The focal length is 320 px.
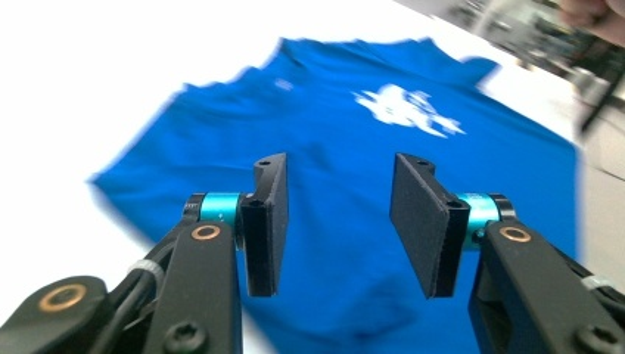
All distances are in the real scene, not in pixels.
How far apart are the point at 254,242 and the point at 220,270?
22 mm

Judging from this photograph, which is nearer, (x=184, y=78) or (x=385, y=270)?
(x=385, y=270)

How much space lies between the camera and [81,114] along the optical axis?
8.06 inches

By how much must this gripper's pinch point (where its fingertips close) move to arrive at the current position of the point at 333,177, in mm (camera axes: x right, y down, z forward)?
(4, -1, 98)

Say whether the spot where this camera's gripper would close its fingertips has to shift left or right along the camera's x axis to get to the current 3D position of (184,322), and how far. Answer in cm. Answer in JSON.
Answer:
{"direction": "left", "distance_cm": 2.9}

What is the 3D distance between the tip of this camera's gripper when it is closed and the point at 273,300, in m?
0.067

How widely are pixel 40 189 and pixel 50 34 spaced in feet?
0.550

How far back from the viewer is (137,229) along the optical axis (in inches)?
6.16

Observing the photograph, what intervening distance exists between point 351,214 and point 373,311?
5.8 centimetres

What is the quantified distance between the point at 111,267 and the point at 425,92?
294 millimetres

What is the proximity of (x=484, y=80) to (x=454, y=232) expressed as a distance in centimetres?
33.4

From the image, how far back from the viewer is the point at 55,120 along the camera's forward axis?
19.7 centimetres

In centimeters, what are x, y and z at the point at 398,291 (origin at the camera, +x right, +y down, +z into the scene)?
(4.4, 5.9, 16.3)

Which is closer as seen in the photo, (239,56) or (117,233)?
(117,233)

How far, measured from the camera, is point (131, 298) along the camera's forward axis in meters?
0.061

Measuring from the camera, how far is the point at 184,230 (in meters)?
0.072

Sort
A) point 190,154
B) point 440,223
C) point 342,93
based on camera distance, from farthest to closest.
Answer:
1. point 342,93
2. point 190,154
3. point 440,223

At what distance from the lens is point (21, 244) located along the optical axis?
14.3 centimetres

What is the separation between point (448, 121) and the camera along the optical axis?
289 mm

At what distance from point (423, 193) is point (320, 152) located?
13.6 cm

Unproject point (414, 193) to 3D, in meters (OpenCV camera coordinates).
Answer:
(0.031, 0.005, 0.097)

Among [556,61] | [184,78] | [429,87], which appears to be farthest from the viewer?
[556,61]

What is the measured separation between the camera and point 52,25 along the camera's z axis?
0.264 meters

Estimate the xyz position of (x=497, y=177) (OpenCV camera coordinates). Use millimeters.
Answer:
(145, 1, 250)

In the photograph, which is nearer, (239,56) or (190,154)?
(190,154)

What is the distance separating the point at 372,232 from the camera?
7.30 inches

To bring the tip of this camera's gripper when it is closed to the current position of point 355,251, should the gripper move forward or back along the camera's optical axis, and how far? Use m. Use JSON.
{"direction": "forward", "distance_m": 0.062}
